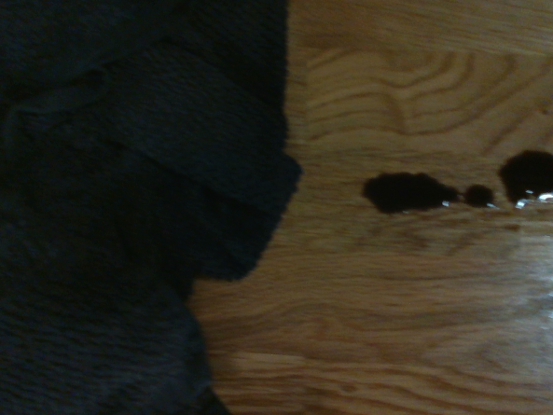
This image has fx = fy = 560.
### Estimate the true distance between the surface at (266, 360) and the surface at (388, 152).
0.12 m

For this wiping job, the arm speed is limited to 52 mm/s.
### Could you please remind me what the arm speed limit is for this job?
52 mm/s

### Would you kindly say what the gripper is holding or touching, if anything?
Nothing visible; no gripper is in view

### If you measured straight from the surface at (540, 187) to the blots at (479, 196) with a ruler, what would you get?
0.03 m

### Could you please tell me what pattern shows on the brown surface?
Wavy wood grain

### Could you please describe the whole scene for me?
A dark, textured cloth lies bunched up on the left side of a brown wooden surface. To its right are a few dark, shiny spots of what looks like spilled liquid. The picture is rather dim and slightly blurry, with some light reflecting at the right edge.

